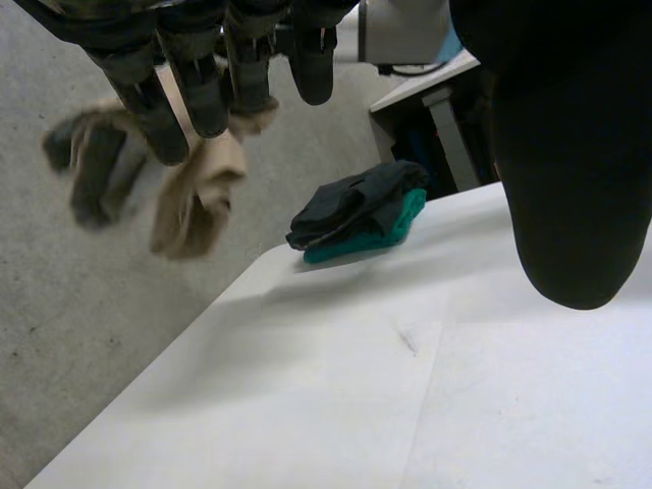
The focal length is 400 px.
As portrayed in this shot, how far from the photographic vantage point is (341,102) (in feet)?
5.104

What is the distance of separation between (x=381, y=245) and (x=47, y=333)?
1.764ft

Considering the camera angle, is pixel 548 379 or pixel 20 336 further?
pixel 20 336

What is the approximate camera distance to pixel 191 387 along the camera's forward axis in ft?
1.842

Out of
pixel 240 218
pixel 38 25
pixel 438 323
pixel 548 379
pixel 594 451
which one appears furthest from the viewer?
pixel 240 218

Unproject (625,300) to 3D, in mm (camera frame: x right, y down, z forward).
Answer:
(260, 45, 345)

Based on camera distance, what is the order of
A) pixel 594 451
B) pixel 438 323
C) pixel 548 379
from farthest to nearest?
pixel 438 323
pixel 548 379
pixel 594 451

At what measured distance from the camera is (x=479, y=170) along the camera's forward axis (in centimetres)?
174.7

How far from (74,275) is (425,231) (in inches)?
22.77

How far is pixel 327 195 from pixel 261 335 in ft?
0.900

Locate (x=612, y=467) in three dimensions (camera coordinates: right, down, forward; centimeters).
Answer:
(17.2, 13.2, 23.9)

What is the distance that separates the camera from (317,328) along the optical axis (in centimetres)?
54.4

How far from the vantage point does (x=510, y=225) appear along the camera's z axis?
1.819 feet

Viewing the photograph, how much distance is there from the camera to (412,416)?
1.119 feet

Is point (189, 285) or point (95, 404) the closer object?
point (95, 404)

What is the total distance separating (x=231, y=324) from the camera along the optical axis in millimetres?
693

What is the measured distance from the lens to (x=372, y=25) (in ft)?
1.273

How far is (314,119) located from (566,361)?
119.4cm

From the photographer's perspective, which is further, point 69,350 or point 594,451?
point 69,350

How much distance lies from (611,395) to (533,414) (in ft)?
0.174

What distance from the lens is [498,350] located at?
0.361 m

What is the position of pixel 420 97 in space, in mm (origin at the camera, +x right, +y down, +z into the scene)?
(406, -657, 1735)

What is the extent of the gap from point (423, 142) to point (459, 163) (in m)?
0.307
